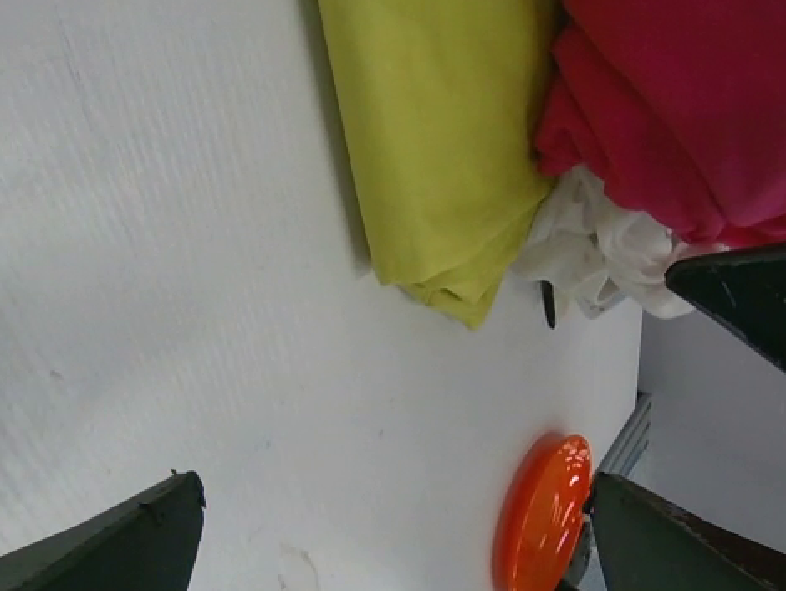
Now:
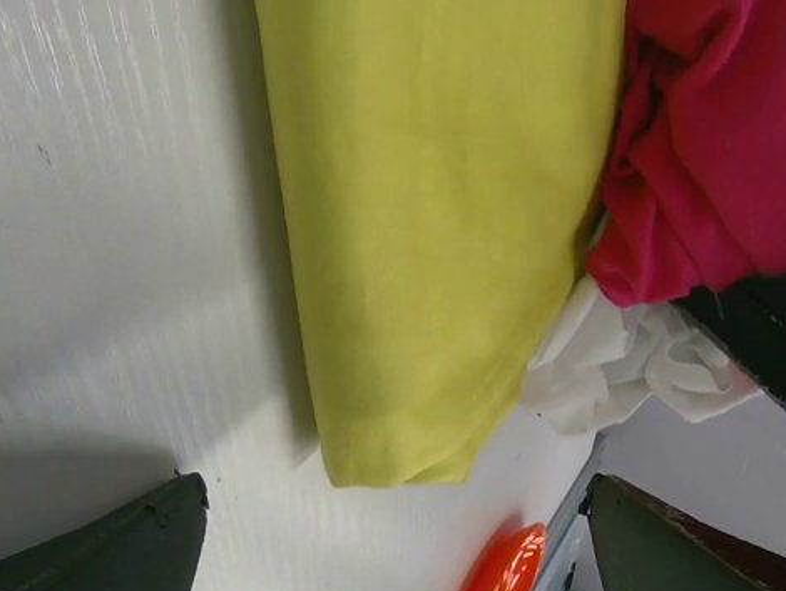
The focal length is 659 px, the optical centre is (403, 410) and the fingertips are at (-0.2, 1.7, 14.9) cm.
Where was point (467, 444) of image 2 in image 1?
[474, 263]
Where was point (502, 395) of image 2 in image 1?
[500, 239]
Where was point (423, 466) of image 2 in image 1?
[442, 267]
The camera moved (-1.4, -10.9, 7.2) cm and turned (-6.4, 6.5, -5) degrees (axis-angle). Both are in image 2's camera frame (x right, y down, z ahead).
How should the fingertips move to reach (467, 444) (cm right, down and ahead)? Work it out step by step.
Same point in image 1: (474, 263)
Lens distortion: small
Corrected for the turn = (474, 263) rotated by (6.4, -6.5, 5) degrees = (416, 188)
Disparity in y = 188 - 444 = -256 px
Pixels from centre = 188 - 410 = -222 px
Depth = (focal length * move down - pixels from centre * move ahead) / disparity = (659 * (-10.9) - (-222) * 7.2) / (-256) = (-7183.1 - (-1598.4)) / (-256) = -5584.7 / (-256) = 21.8 cm
Right of the camera = (x - centre x) * depth / focal length = (467 - 403) * 21.8 / 659 = 2.1 cm
Down from the camera = (y - centre y) * depth / focal length = (444 - 410) * 21.8 / 659 = 1.1 cm
From the fingertips = (right, down, depth) - fingertips = (2.1, 1.1, 21.8) - (-0.2, 1.7, 14.9) = (2.3, -0.6, 6.9) cm
Between the fingers? no
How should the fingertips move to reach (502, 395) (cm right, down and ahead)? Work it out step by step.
Same point in image 1: (500, 239)
Lens distortion: small
Corrected for the turn = (500, 239) rotated by (6.4, -6.5, 5) degrees = (445, 166)
Disparity in y = 166 - 395 = -229 px
Pixels from centre = 166 - 410 = -244 px
Depth = (focal length * move down - pixels from centre * move ahead) / disparity = (659 * (-10.9) - (-244) * 7.2) / (-229) = (-7183.1 - (-1756.8)) / (-229) = -5426.3 / (-229) = 23.7 cm
Right of the camera = (x - centre x) * depth / focal length = (502 - 403) * 23.7 / 659 = 3.6 cm
Down from the camera = (y - centre y) * depth / focal length = (395 - 410) * 23.7 / 659 = -0.5 cm
From the fingertips = (right, down, depth) - fingertips = (3.6, -0.5, 23.7) - (-0.2, 1.7, 14.9) = (3.8, -2.2, 8.8) cm
Between the fingers? no
